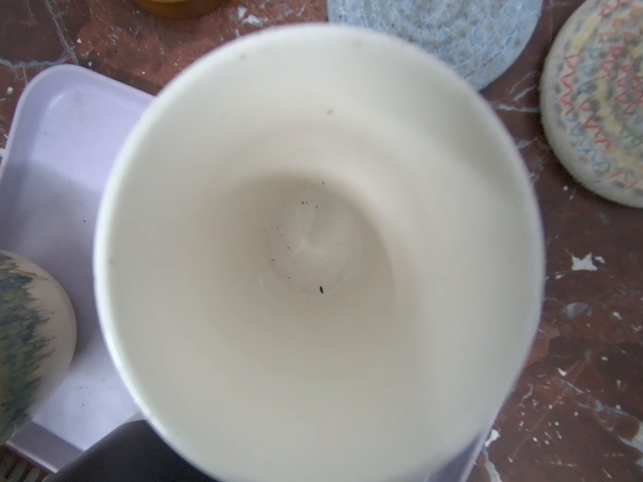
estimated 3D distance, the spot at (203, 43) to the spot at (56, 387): 8.0 in
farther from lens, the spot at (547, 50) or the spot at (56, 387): the spot at (547, 50)
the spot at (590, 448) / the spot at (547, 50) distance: 7.8 in
